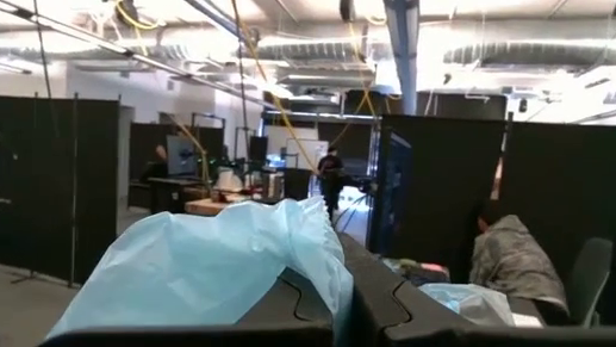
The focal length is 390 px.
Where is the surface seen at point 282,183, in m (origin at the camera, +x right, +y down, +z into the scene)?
(-0.203, 0.079, 3.113)

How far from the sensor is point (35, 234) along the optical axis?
333.2cm

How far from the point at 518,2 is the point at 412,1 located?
200.7 cm

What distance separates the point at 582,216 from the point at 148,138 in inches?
168.68

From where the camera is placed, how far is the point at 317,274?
0.07 meters

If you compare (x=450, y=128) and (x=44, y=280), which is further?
(x=44, y=280)

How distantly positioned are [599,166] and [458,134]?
77.6 cm

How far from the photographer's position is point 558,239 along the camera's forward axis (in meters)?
2.22

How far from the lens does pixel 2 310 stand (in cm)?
286.3

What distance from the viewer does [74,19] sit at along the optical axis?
445.9cm

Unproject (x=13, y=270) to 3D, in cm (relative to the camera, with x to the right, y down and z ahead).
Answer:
(-277.6, 91.0, 351.7)

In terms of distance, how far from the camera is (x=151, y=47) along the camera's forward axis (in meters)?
4.71

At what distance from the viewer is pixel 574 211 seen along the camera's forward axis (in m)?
2.21

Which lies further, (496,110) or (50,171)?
(496,110)

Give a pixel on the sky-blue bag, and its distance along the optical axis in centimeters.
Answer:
(327,279), 7.4 centimeters

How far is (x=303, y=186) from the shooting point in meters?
3.18

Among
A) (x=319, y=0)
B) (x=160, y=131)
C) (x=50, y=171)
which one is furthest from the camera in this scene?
(x=160, y=131)

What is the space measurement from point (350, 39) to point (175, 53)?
7.020ft
